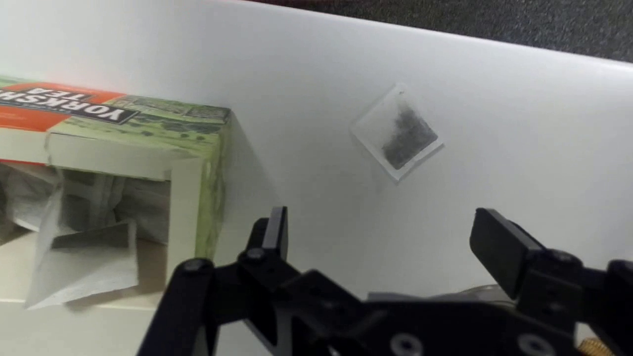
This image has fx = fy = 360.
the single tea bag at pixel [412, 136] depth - 0.352 m
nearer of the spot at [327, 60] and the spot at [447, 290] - the spot at [327, 60]
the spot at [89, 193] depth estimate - 0.280 m
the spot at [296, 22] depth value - 0.298 m
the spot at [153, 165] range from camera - 0.212 m
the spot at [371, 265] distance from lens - 0.420 m
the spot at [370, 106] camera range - 0.334 m
